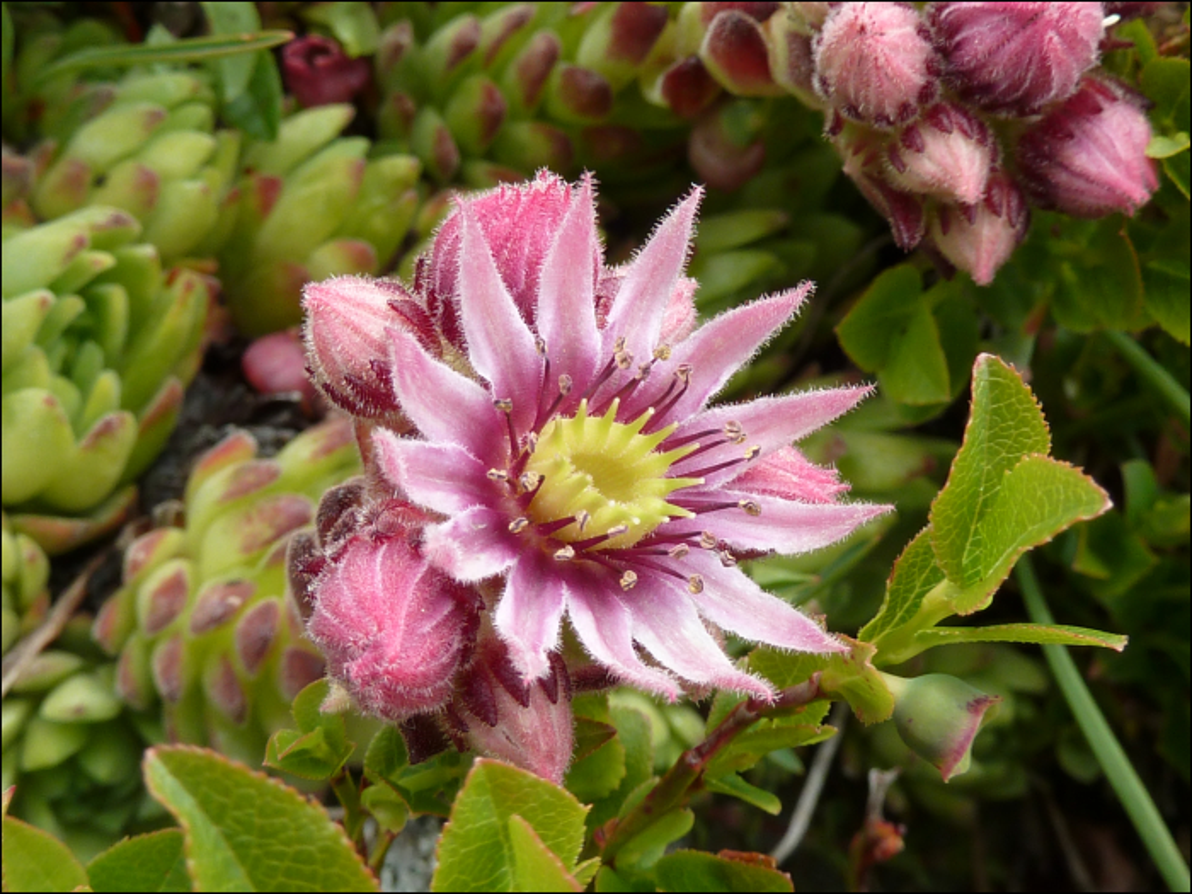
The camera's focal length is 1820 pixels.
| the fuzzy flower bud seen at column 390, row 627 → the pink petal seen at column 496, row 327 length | 16 mm |
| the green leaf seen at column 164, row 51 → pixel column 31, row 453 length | 28 mm |
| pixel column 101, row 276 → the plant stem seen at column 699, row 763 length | 58 mm |
